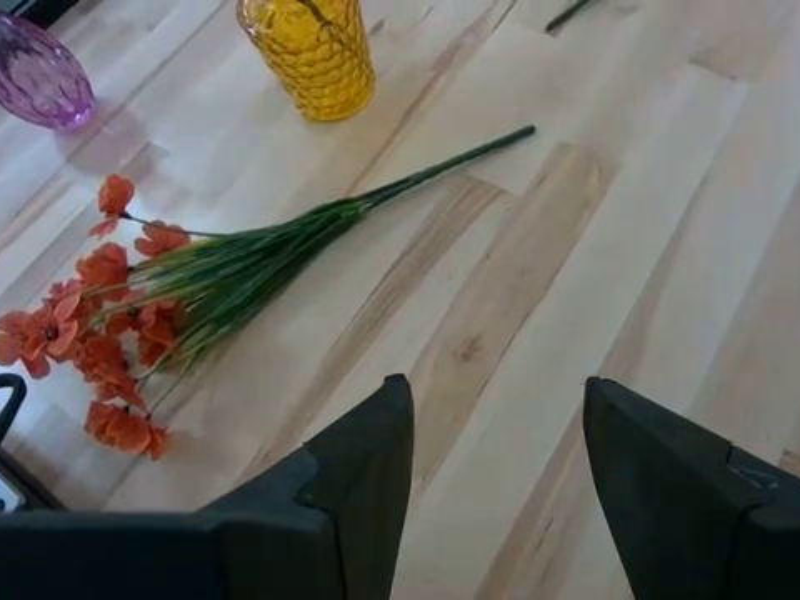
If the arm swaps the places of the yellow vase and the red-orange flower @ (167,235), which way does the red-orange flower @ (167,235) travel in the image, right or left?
right
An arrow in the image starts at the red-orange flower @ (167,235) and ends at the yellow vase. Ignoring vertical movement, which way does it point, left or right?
right
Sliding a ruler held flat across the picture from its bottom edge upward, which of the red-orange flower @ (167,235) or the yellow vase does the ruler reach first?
the red-orange flower
